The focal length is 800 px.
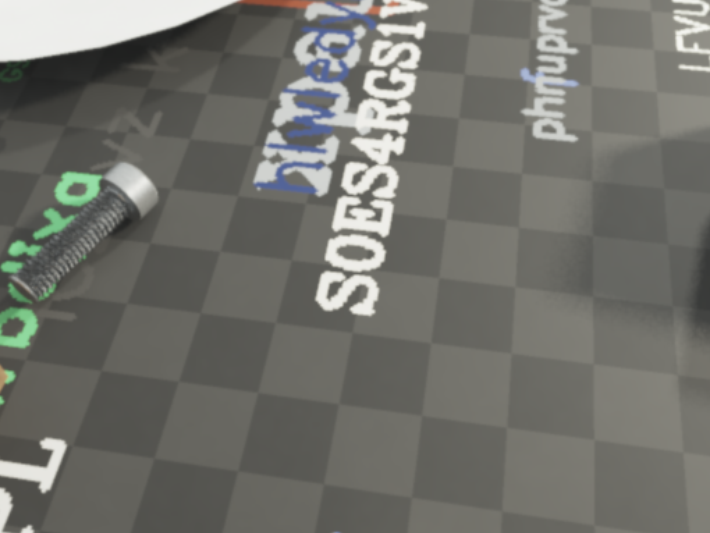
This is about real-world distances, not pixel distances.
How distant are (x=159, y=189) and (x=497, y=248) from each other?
80 millimetres

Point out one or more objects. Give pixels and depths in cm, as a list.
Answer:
- bolt [87, 230]: 17.1 cm

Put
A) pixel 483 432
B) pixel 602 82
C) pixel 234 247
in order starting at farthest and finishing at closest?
pixel 602 82, pixel 234 247, pixel 483 432

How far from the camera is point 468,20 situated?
22.1cm

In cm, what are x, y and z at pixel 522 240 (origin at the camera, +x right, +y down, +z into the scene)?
(3.7, -0.6, 17.7)

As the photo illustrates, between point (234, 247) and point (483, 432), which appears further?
point (234, 247)

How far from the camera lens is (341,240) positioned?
17.8cm

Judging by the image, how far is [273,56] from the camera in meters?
0.21

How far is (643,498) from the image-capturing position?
0.14 meters

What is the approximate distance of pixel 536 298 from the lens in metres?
0.17

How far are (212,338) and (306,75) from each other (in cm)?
8.1

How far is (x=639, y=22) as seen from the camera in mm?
218

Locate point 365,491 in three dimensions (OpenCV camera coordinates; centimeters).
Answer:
(0.2, 4.1, 14.5)

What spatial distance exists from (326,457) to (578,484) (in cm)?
4.6

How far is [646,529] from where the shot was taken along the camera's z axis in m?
0.14

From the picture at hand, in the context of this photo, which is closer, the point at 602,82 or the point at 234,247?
the point at 234,247

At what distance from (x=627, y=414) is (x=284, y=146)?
0.326 ft

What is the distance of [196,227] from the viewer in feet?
0.59
